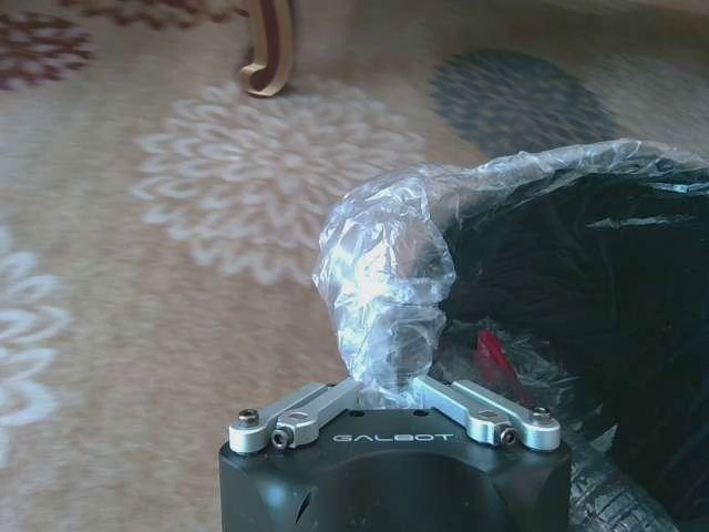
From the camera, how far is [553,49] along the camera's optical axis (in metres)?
0.96

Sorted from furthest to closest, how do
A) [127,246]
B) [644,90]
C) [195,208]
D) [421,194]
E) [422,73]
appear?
[644,90] → [422,73] → [195,208] → [127,246] → [421,194]

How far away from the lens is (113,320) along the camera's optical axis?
1.626 ft

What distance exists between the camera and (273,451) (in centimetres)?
12.1

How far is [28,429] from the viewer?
42.5 centimetres

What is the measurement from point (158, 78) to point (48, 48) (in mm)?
194

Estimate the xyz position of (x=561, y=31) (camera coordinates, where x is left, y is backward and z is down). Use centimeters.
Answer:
(-47.5, -100.4, -55.8)

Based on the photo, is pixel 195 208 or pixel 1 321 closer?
pixel 1 321

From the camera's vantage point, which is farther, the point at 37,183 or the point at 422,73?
the point at 422,73

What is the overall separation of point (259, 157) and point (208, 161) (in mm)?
74

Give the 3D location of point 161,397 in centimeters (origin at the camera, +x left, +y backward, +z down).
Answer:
(20.7, -45.9, 13.3)

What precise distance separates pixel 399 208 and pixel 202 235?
46.8 cm

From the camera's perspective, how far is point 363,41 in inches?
34.10

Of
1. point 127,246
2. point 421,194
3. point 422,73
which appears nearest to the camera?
point 421,194

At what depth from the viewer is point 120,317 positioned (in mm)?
499

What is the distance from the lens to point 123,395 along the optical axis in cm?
45.5

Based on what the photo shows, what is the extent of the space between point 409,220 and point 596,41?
1125mm

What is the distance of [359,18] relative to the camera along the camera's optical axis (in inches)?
35.90

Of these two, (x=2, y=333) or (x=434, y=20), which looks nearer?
(x=2, y=333)

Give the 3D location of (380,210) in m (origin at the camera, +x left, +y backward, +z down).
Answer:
(-0.009, -0.162, -0.023)

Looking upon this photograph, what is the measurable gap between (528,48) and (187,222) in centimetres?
81.8

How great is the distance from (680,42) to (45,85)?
53.45 inches

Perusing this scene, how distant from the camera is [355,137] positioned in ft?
2.34
